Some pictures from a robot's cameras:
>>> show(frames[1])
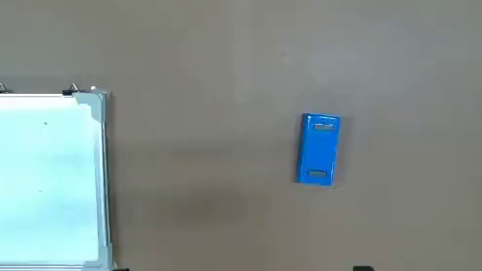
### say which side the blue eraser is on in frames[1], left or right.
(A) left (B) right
(B) right

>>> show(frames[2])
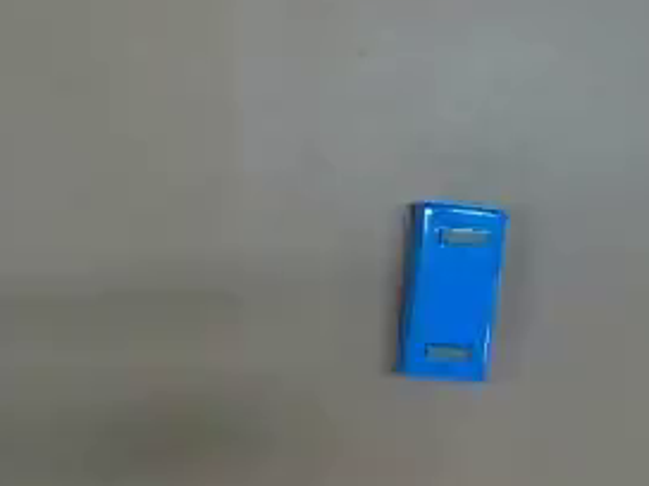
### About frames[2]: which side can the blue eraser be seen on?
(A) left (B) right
(B) right

